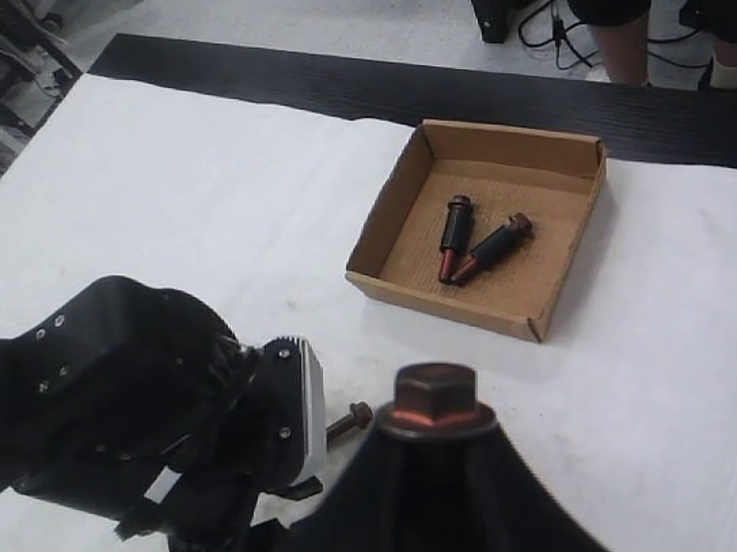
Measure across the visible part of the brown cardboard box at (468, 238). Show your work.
Real span: about 15.5 cm
Edge pixels: (440, 316), (509, 128)
Apparent span = sqrt((509 - 440)^2 + (316 - 128)^2) = 200 px
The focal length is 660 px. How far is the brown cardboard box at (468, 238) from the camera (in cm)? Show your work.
Depth = focal length * real span / apparent span = 660 * 15.5 / 200 = 51.1 cm
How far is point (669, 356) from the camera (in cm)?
43.2
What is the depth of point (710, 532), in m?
0.377
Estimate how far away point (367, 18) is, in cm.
184.7
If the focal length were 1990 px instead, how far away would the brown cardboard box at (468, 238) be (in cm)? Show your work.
Depth = focal length * real span / apparent span = 1990 * 15.5 / 200 = 154.2 cm
